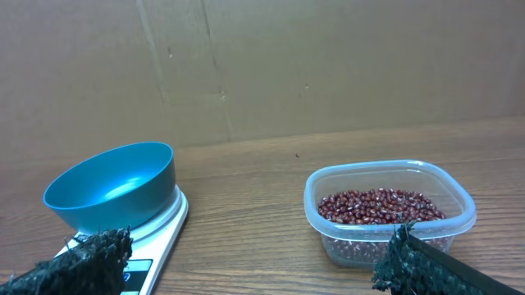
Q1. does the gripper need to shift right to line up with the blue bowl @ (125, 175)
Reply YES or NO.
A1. NO

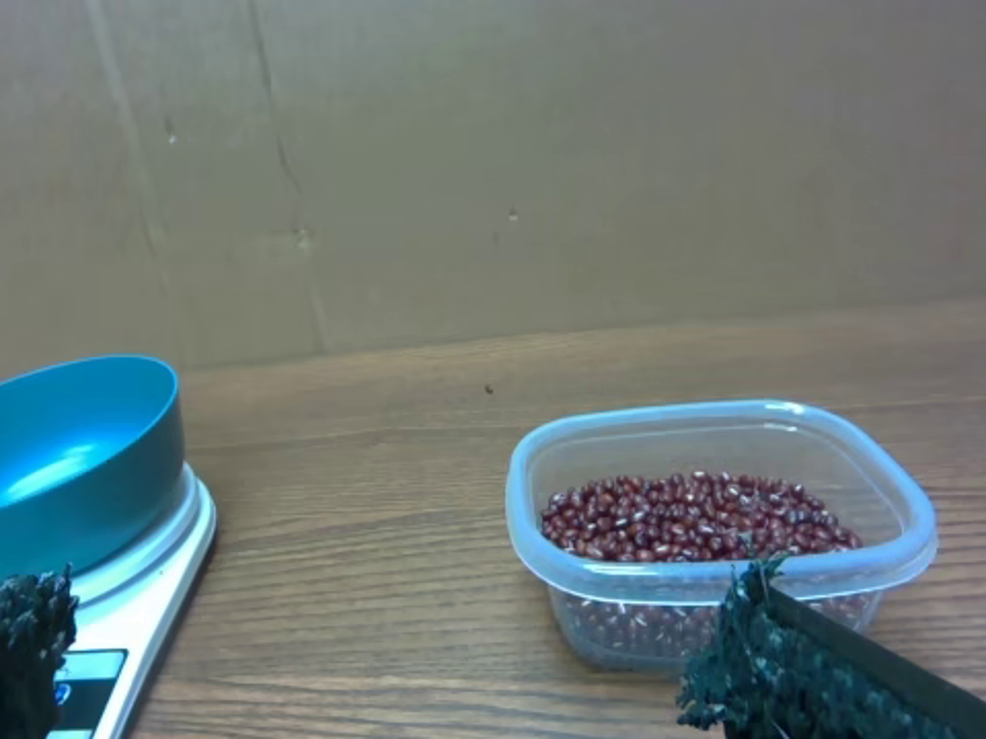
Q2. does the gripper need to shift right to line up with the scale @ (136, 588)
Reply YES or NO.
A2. NO

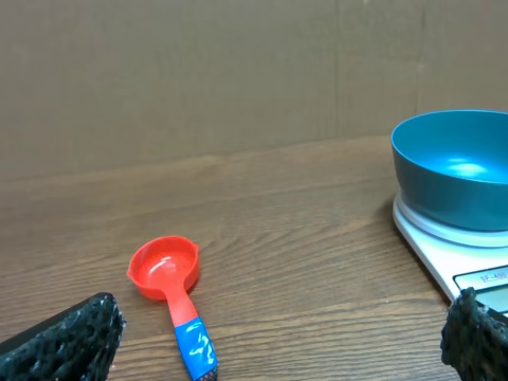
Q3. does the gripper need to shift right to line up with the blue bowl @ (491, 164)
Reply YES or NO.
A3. YES

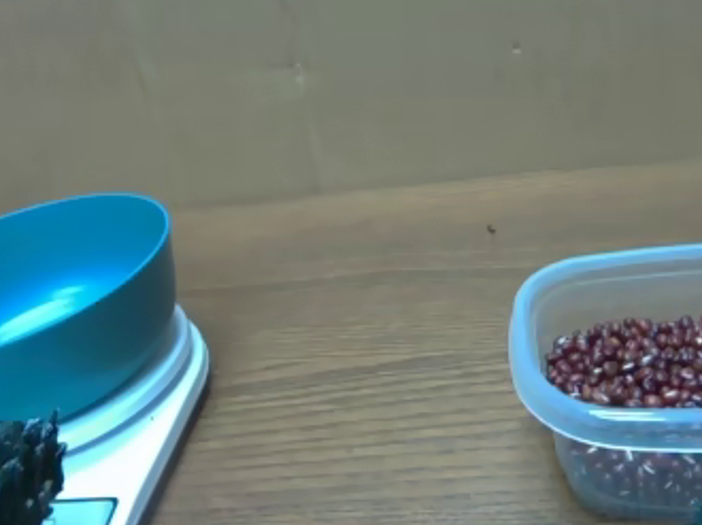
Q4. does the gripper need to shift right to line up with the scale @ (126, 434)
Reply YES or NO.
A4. NO

